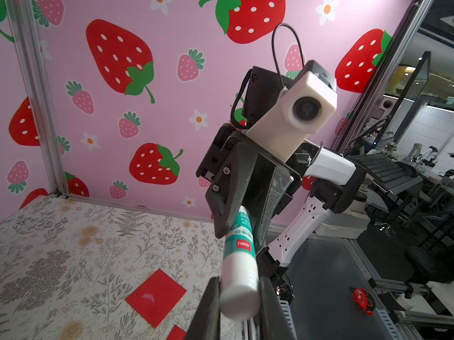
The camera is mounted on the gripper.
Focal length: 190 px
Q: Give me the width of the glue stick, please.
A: 17mm
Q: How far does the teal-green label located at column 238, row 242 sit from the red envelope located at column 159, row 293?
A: 522mm
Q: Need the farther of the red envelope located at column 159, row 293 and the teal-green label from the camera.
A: The red envelope
